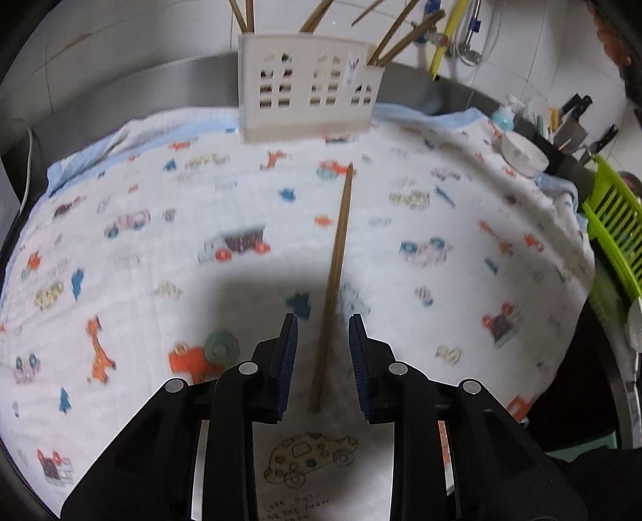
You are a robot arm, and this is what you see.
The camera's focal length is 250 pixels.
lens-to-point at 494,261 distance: 20 cm.
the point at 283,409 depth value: 7 cm.
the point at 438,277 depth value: 18 cm.
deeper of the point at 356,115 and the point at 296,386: The point at 356,115.
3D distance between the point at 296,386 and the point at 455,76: 75 cm.
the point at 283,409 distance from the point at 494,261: 23 cm.
